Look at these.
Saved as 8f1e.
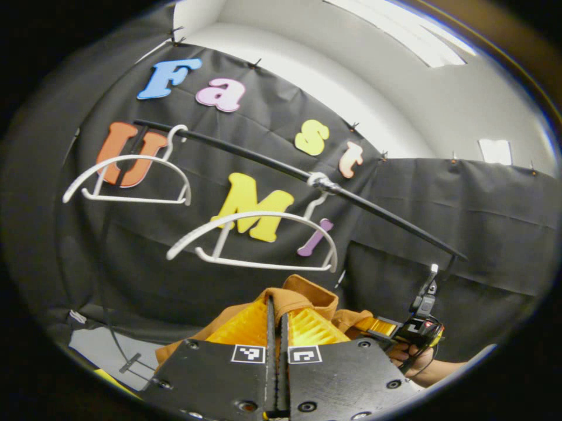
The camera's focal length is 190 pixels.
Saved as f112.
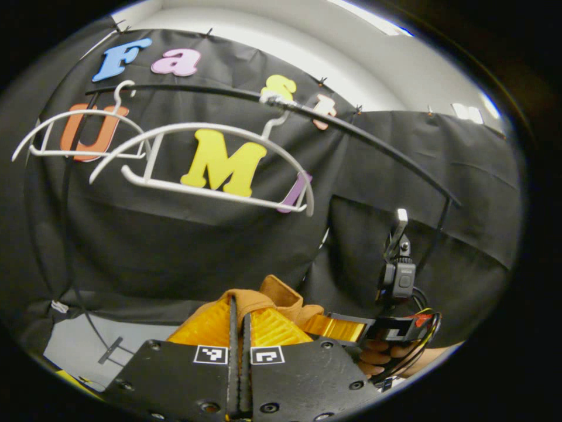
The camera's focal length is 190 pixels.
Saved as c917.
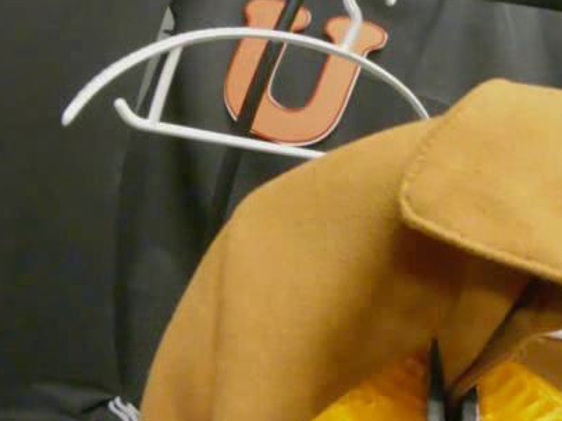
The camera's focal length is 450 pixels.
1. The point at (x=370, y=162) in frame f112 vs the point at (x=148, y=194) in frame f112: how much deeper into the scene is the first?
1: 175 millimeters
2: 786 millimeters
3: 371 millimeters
3
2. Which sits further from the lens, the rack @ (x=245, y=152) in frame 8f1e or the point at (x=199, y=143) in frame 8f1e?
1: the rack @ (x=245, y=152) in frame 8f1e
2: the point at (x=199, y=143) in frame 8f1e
2
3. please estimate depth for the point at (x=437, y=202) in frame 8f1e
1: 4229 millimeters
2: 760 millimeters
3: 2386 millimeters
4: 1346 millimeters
2
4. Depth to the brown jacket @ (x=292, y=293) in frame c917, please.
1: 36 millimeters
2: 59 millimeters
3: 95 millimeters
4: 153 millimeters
4
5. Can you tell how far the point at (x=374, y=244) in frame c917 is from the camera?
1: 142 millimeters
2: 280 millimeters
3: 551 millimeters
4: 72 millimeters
1
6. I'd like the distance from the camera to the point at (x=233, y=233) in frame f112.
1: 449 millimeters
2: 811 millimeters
2
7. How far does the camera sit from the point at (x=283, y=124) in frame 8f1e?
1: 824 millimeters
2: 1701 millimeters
1
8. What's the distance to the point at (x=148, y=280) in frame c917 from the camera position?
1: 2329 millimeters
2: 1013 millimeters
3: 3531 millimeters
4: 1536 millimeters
2
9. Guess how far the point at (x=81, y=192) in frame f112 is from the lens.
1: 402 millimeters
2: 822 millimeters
1
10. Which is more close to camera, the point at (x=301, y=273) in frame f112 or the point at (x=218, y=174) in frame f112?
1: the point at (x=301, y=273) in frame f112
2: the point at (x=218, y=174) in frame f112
2
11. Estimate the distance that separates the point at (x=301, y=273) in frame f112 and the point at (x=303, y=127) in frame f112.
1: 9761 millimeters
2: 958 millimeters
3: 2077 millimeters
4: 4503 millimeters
2
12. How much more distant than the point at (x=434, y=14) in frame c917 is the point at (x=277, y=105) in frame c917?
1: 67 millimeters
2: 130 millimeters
2
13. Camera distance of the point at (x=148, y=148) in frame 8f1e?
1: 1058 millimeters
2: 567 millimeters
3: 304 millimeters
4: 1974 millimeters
2
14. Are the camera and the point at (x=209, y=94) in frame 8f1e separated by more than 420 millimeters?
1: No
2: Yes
2
